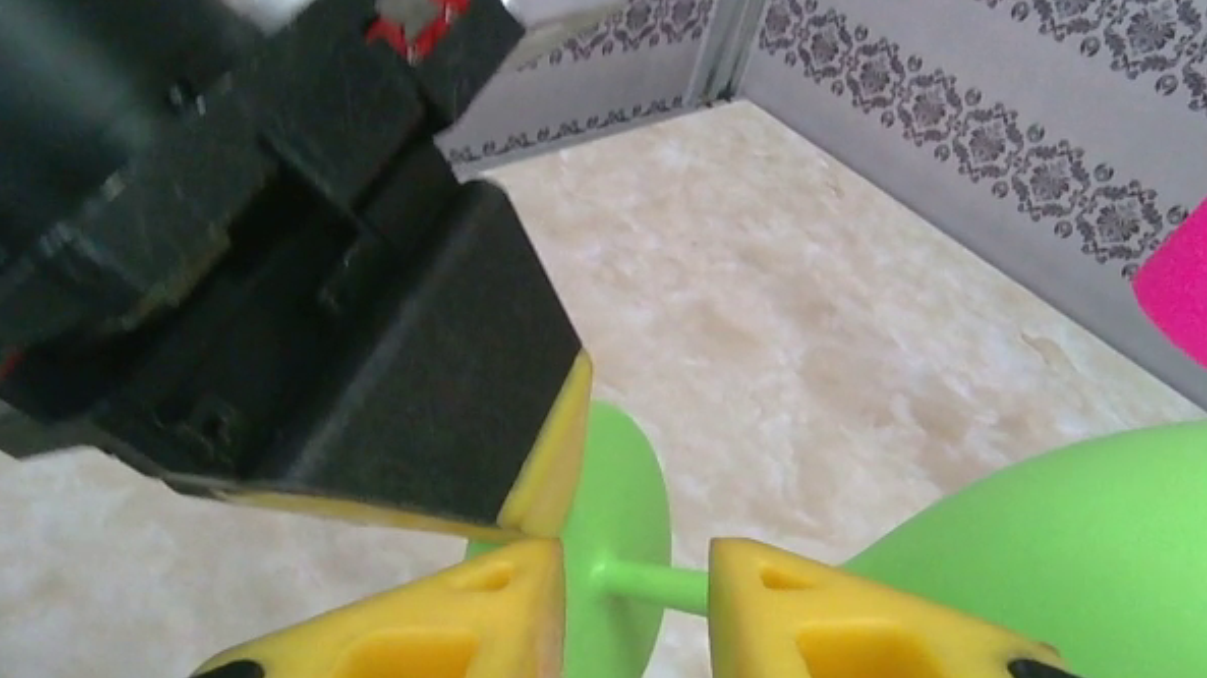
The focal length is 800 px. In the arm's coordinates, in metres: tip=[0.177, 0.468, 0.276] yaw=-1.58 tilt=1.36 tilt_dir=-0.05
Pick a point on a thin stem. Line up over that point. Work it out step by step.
Thin stem: pixel (666, 583)
Going straight down, the gripper lands: below the image
Gap right in the image ≈ 0.019 m
Gap up in the image ≈ 0.037 m
Image right, in the arm's axes = (cos(yaw), sin(yaw)) = (cos(-1.58), sin(-1.58)) = (-0.009, -1.000)
Image up, in the arm's axes = (-sin(yaw), cos(yaw)) = (1.000, -0.009)
Move = gap right × image right + gap up × image up = 0.019 × (-0.009, -1.000) + 0.037 × (1.000, -0.009) = (0.037, -0.019) m
Goal = tip + move = (0.177, 0.468) + (0.037, -0.019) = (0.214, 0.449) m
Distance to move = √(0.037² + (-0.019)²) = 0.042 m
Lined up already (within 0.02 m)? 0.042 ≥ 0.02, so no
